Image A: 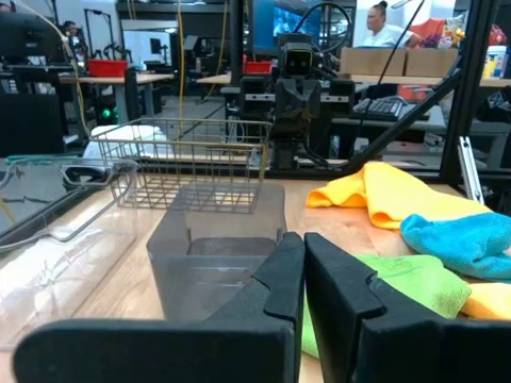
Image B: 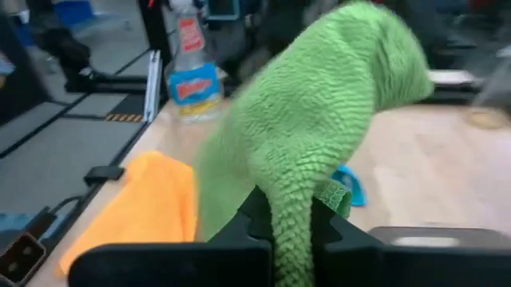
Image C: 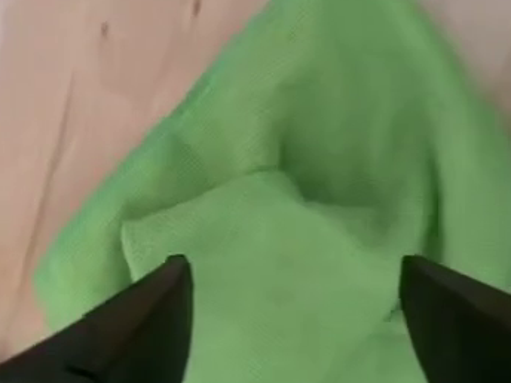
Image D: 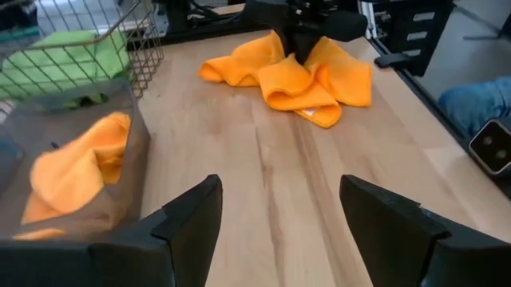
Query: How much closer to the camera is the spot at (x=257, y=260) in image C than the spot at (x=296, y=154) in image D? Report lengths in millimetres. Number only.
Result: 119
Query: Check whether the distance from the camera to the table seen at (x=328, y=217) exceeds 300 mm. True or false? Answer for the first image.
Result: True
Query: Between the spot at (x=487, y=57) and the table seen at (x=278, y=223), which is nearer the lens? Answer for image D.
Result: table seen at (x=278, y=223)
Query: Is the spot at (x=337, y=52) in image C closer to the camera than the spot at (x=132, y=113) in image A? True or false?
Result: True
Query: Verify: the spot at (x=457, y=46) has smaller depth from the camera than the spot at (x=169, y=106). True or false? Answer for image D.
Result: False
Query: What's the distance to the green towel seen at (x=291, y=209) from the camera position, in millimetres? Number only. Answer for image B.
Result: 72
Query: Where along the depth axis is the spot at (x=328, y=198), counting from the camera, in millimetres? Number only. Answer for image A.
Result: 616
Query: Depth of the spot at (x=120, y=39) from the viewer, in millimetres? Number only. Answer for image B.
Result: 3511
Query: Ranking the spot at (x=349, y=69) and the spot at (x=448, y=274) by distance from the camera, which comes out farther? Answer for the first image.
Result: spot at (x=349, y=69)
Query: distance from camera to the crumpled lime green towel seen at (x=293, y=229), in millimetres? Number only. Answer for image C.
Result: 192
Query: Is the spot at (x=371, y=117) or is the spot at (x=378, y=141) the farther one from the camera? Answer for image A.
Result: spot at (x=371, y=117)
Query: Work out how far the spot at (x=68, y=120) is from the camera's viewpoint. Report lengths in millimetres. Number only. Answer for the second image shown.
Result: 2037
